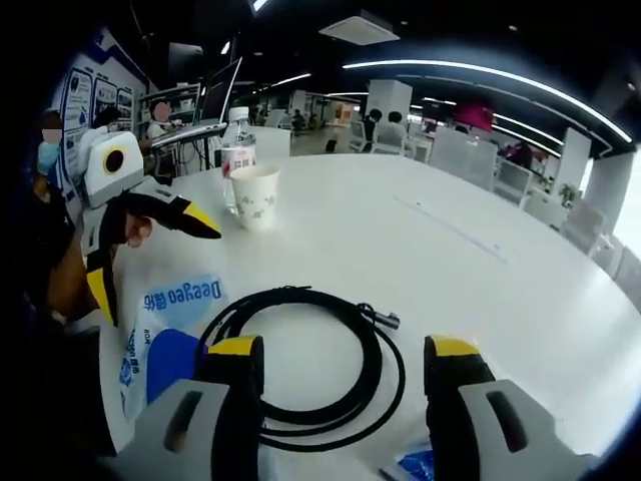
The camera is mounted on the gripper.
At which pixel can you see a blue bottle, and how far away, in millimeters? I don't see a blue bottle.
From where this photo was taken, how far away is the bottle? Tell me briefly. Looks like 267 mm.
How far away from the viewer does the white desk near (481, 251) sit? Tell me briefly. Around 324 mm.
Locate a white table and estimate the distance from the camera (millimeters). (481, 230), 395 mm
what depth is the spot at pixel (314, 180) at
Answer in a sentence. The camera is 512 mm from the spot at pixel (314, 180).
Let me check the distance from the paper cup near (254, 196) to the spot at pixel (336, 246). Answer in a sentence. My estimate is 127 mm.
